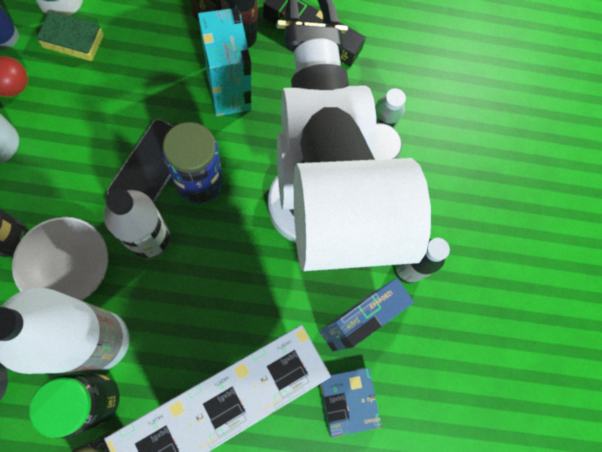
distance from camera to the box at column 366, row 316: 24.8 inches
the spot at pixel column 107, row 366 camera range: 28.2 inches
range to the bowl at column 61, row 258: 30.6 inches
greater camera distance (the spot at pixel column 375, row 220, the jar at column 73, row 404): the jar at column 73, row 404
the spot at pixel column 110, row 227 distance to camera: 25.9 inches
larger camera distance the spot at pixel column 285, row 191 or the spot at pixel column 253, row 39: the spot at pixel column 253, row 39
